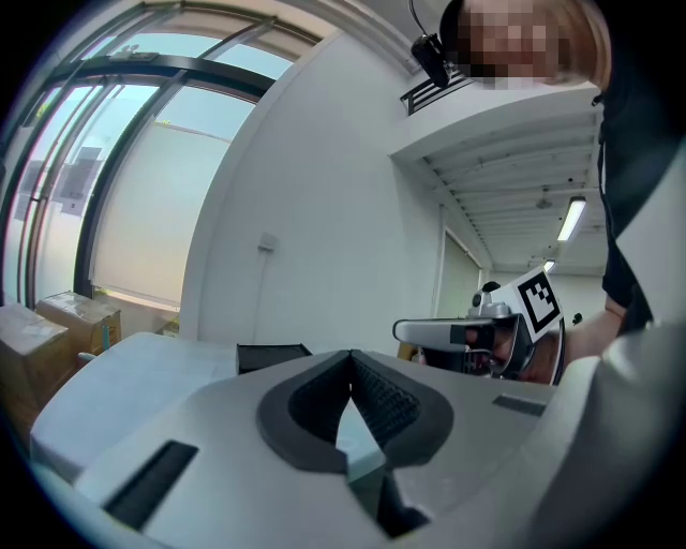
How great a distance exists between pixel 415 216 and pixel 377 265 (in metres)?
0.882

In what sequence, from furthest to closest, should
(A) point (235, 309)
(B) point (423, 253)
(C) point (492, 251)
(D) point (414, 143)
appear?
(C) point (492, 251)
(B) point (423, 253)
(D) point (414, 143)
(A) point (235, 309)

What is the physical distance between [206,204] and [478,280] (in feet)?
23.490

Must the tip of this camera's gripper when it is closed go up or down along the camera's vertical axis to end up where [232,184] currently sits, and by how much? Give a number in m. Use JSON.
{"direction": "up", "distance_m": 0.505}

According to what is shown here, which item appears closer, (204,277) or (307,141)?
(204,277)

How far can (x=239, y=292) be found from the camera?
0.733m

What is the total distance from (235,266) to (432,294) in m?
2.214

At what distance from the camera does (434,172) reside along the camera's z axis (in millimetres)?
1882

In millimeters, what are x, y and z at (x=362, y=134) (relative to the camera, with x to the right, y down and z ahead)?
(165, -1253, 1204)

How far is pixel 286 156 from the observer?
835 mm

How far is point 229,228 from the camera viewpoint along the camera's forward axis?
0.693 metres

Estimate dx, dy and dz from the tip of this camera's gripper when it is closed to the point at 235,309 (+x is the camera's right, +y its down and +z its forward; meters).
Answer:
(-0.562, 0.135, 0.609)

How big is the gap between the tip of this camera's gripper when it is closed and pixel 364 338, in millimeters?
1270

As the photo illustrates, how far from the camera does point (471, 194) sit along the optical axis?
82.17 inches

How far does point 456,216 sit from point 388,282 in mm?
2258

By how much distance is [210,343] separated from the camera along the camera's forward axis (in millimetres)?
623

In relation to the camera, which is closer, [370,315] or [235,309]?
[235,309]

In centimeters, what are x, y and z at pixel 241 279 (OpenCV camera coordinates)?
(-52.2, 3.6, 73.9)

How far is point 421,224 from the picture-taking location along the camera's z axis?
5.926ft

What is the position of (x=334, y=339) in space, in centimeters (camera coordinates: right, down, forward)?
(-6.9, 47.6, 109.3)

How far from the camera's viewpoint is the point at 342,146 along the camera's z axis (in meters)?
1.078

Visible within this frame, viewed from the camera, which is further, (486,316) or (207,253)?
(207,253)

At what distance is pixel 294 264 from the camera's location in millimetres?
906

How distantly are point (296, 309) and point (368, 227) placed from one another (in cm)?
81.5

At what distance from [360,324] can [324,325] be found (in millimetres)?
332

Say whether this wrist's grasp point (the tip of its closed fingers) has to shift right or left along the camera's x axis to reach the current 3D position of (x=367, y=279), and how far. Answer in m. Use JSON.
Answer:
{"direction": "right", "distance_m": 0.168}

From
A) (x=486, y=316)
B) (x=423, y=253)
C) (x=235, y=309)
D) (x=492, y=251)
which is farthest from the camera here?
(x=492, y=251)
